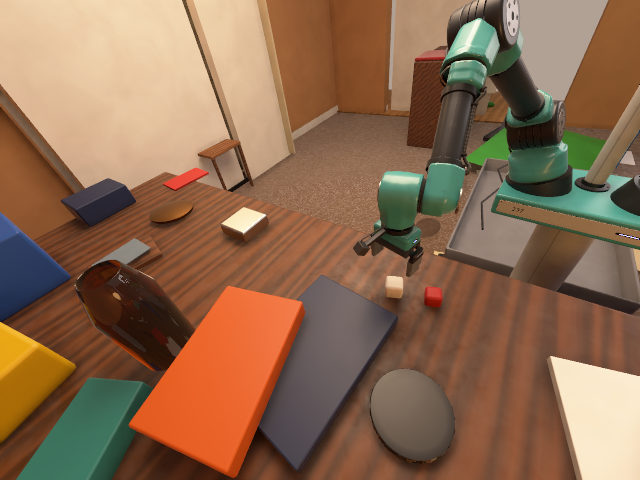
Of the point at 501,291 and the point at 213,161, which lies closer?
the point at 501,291

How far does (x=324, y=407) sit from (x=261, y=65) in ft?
9.88

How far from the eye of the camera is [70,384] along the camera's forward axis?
2.109ft

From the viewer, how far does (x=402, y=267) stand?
0.78m

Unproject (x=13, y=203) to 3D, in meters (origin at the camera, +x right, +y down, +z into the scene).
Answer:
(-2.007, -0.239, 1.741)

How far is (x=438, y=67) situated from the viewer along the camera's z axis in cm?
252.6

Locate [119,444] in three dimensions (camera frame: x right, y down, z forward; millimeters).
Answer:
(-383, 390, 507)

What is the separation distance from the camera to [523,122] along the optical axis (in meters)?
0.78

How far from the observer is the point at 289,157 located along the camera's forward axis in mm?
3348

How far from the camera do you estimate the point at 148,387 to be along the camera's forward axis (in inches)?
22.72

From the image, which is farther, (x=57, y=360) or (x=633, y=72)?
(x=633, y=72)

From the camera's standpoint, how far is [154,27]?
1.90m

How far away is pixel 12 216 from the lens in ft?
5.75

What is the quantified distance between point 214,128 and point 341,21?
2.59 meters

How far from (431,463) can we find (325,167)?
2.84 m

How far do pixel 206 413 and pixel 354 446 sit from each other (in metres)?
0.28

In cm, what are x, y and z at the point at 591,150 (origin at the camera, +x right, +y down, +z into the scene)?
(257.0, -84.7, 251.7)

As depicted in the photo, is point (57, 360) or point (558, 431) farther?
point (57, 360)

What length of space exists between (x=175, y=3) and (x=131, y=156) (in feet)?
3.84

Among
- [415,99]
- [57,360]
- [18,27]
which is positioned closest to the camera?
[57,360]

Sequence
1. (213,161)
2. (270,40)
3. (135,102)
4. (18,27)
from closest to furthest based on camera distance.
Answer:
1. (18,27)
2. (135,102)
3. (213,161)
4. (270,40)

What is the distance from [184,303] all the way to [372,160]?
266.2 centimetres

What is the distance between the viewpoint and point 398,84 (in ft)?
12.68
